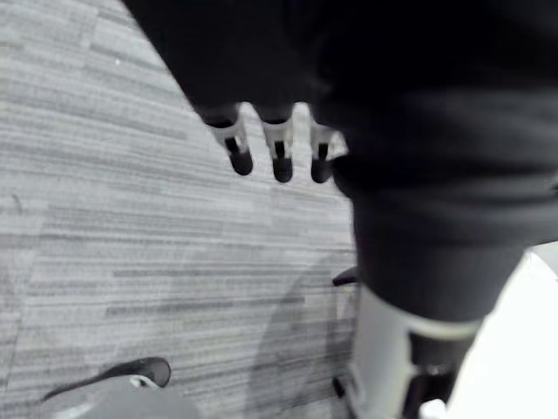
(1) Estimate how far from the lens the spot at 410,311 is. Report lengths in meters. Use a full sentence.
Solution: Relative to the camera, the spot at 410,311 sits at a depth of 0.08 meters.
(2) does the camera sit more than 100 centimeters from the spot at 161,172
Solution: no
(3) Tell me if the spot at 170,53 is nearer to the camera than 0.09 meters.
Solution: yes
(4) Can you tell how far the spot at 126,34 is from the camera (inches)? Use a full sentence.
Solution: The spot at 126,34 sits 26 inches from the camera.
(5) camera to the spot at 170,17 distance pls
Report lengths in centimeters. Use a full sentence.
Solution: The spot at 170,17 sits 6 centimeters from the camera.
